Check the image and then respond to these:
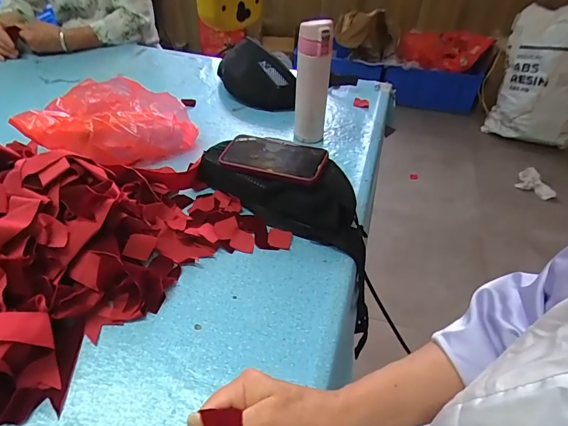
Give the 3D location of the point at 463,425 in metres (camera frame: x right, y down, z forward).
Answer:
(0.124, 0.146, 0.267)

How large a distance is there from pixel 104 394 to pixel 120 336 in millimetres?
70

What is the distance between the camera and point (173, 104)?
0.71m

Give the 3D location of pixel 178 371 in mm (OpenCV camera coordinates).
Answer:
(-118, 177, 433)

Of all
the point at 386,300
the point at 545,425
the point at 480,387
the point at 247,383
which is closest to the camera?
the point at 545,425

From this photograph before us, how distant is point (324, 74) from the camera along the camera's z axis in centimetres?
69.8

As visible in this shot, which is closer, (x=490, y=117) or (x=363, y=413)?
(x=363, y=413)

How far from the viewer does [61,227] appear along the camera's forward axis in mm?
481

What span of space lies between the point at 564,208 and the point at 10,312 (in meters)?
1.98

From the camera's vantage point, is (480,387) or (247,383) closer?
(480,387)

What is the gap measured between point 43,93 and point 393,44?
1900 mm

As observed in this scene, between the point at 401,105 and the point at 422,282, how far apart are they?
1.22 meters

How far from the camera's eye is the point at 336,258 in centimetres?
55.9

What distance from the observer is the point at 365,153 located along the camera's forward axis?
2.428ft

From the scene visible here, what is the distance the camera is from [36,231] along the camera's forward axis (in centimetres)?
46.2

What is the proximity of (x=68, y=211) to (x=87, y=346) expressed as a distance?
0.560ft

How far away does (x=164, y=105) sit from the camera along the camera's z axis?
720 mm

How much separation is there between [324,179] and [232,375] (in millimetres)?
294

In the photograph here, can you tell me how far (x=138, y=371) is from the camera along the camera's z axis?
0.43m

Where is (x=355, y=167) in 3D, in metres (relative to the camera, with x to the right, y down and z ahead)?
(0.130, -0.082, 0.704)

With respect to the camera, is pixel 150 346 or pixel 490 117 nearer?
pixel 150 346

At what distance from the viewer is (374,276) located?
140.9 centimetres

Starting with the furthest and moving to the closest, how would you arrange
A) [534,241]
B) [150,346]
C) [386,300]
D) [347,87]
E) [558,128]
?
[558,128]
[534,241]
[386,300]
[347,87]
[150,346]
